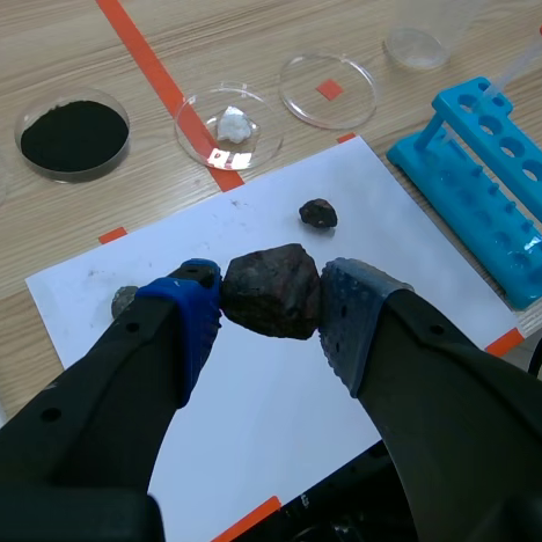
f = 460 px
the depth at the dark mineral seen at x=316, y=213?
A. 13.3 inches
B. 7.8 inches
A

the dark mineral seen at x=316, y=213, width
A. 1.0 inches
B. 1.5 inches
A

